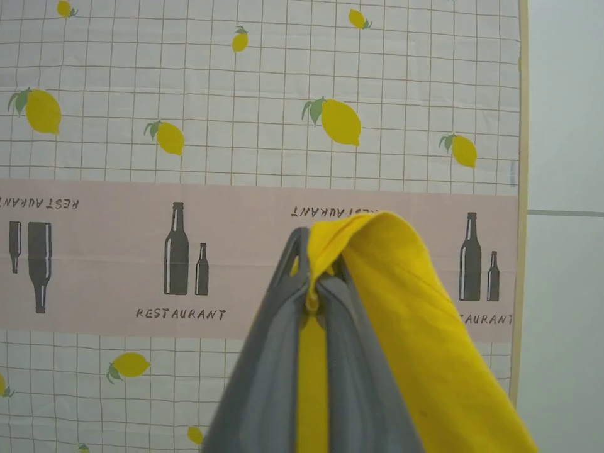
> I'm checking: the surface at [402, 37] further than 1 m from the camera? (yes/no)
no
> Range to the surface at [333, 44]? Reply in plain English.
From the lens, the surface at [333, 44] is about 0.596 m away.
> Camera-to-surface at [487, 43] range? Reply in plain English.
Along the camera's viewing axis, the surface at [487, 43] is 0.613 m out.
> Has the word RESTAURANT located at [181, 314] got more than 1.2 m of space between it and the camera? (yes/no)
no
